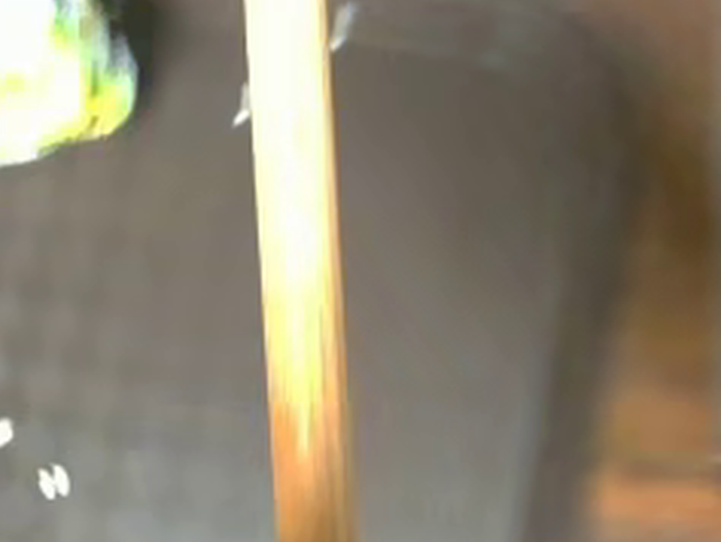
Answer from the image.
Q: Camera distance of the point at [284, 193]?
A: Roughly 9.2 cm from the viewpoint.
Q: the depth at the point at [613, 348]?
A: Estimated at 27.0 cm.
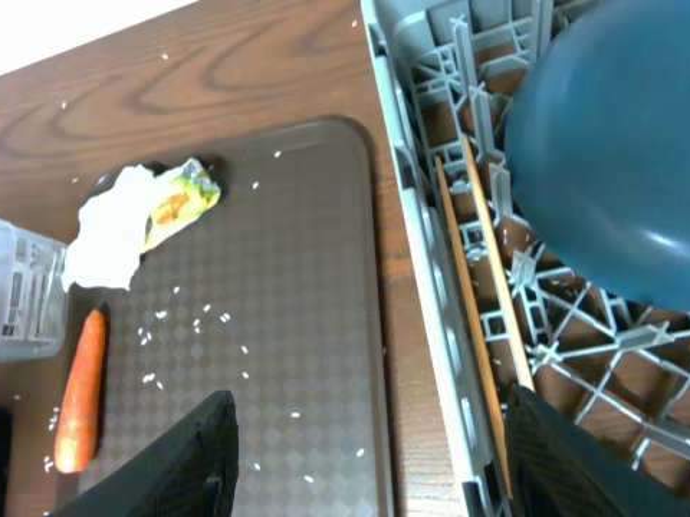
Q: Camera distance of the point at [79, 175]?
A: Roughly 50.9 cm from the viewpoint.
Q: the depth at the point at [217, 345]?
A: Estimated at 40.0 cm.
